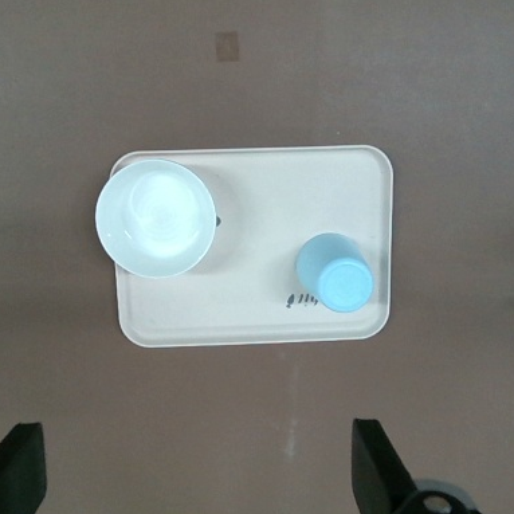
The approach-axis offset between the TCP and the light blue cup @ (332, 269) is 33 cm.
From the lens, the tray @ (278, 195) is about 57 cm away.
The left-right offset of the light blue cup @ (332, 269) with respect to the end effector is 10 cm to the right.
